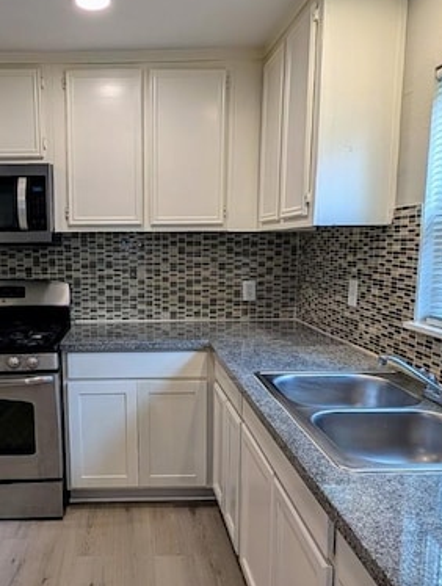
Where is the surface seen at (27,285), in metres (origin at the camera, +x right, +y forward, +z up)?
(-1.20, 2.93, 0.04)

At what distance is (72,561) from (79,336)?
3.76 feet

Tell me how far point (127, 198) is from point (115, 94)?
0.55 metres

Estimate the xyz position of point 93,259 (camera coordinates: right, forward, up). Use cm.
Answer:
(-80, 300, 20)

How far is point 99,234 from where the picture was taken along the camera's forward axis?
299 cm

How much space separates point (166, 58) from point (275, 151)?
2.56 feet

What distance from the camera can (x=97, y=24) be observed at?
7.66 feet

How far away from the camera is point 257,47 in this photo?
2.80 meters

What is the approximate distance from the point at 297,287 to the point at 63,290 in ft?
4.68

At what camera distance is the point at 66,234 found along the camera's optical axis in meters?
2.92

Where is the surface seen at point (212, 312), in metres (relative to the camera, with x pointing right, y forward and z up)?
(-0.09, 3.16, -0.13)

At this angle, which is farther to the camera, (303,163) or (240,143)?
(240,143)

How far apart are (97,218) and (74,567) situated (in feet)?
5.71

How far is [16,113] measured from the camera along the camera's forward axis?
262cm

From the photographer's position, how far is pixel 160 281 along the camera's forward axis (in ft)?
10.1

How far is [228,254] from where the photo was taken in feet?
10.4

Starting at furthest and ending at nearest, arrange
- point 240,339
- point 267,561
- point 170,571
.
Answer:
1. point 240,339
2. point 170,571
3. point 267,561

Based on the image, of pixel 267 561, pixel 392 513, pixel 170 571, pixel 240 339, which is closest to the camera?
pixel 392 513

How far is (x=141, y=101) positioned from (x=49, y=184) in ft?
2.22

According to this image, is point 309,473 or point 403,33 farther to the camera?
point 403,33

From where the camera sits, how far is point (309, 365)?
2.10 meters

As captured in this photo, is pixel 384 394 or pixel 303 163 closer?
pixel 384 394

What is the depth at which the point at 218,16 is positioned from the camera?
237 centimetres
